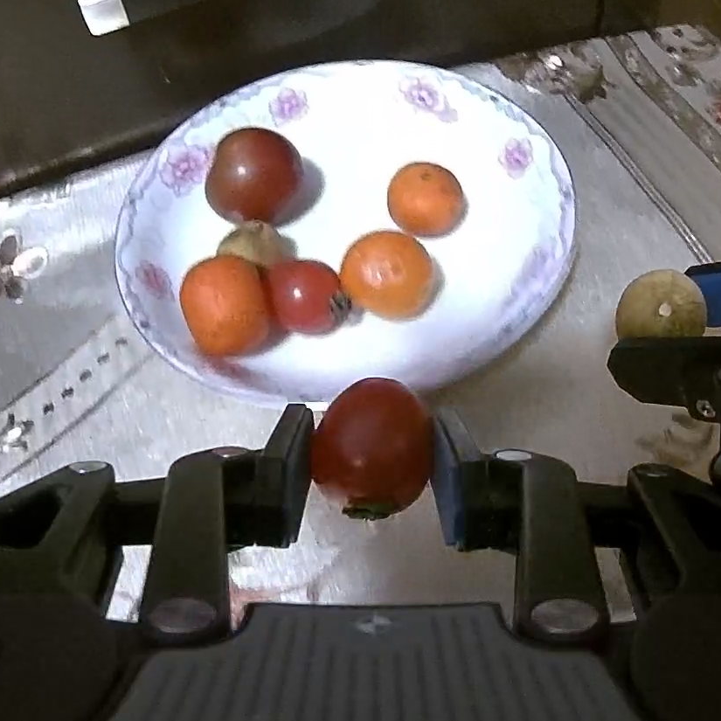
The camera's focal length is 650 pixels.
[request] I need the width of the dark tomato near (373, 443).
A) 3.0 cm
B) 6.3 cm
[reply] A) 3.0 cm
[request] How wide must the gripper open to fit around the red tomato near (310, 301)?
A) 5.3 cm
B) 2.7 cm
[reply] B) 2.7 cm
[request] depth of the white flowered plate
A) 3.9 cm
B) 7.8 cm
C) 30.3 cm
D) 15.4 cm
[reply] C) 30.3 cm
